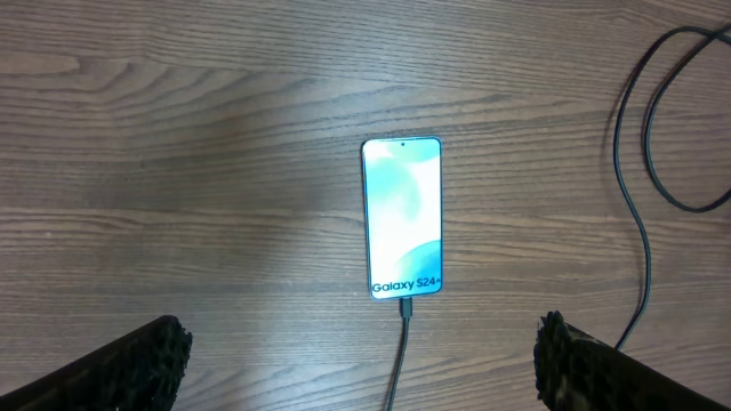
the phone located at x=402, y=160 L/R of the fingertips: right
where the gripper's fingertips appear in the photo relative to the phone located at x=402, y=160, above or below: below
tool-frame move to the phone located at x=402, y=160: right 3.4 cm, down 4.2 cm, forward 25.8 cm
